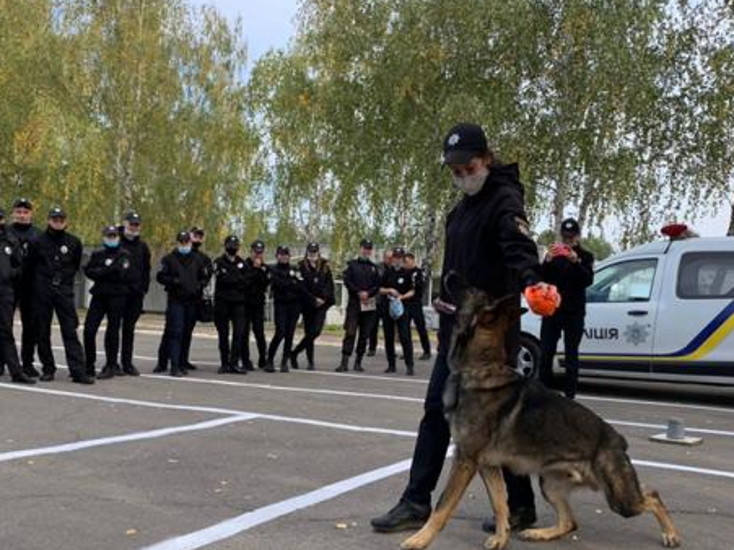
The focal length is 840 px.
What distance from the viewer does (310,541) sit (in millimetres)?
4391

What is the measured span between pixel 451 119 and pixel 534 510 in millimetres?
16094

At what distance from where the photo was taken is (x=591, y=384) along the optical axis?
12.3 m

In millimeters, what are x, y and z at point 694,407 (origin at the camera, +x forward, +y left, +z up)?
(10334, -4048, -1641)

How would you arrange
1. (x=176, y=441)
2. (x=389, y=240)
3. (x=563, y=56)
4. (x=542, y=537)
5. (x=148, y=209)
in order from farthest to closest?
(x=148, y=209), (x=389, y=240), (x=563, y=56), (x=176, y=441), (x=542, y=537)

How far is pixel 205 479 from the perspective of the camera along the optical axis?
18.8 ft

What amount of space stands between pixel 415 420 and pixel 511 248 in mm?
4540

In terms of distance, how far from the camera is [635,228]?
21.7m

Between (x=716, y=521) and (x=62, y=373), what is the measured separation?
30.1ft

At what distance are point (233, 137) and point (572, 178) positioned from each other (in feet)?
53.0

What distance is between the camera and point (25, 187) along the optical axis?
29605 millimetres

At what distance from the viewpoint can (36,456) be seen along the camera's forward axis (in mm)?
6283

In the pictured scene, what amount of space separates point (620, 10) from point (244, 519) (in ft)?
58.2

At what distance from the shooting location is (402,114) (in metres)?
22.0

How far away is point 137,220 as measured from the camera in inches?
459

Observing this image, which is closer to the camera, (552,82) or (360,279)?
(360,279)

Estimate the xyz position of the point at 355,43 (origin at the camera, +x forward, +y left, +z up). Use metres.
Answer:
(22.01, 0.29, 6.04)

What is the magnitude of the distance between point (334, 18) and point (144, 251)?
1283 centimetres

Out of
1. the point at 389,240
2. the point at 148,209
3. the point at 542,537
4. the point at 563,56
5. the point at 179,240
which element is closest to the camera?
the point at 542,537

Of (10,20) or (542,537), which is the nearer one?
(542,537)

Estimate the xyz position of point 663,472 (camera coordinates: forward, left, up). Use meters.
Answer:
(6.31, -2.24, -1.49)

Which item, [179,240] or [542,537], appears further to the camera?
[179,240]

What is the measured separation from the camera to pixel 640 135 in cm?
2072
